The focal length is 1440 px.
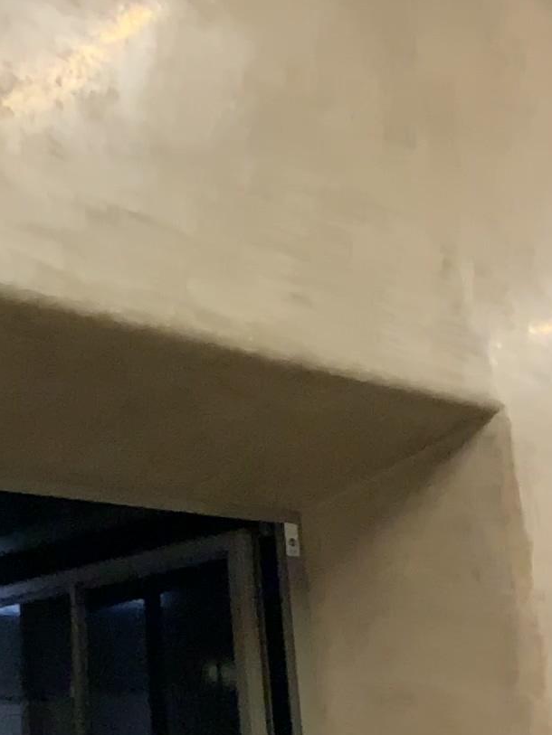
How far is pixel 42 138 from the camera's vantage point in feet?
9.49

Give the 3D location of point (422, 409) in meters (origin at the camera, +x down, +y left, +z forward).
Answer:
(0.11, -0.37, 3.70)

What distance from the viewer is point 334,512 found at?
396cm

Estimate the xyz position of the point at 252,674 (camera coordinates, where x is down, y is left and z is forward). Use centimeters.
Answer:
(85, 6, 394)

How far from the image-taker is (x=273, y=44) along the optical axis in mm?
3572

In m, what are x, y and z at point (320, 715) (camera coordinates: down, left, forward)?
(0.94, -0.12, 3.86)

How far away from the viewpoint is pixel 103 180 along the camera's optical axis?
3.00 metres

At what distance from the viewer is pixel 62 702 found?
14.2 feet

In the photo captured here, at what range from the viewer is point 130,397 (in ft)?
10.5

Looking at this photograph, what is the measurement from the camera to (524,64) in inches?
176

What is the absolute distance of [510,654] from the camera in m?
3.69

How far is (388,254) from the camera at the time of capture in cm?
369
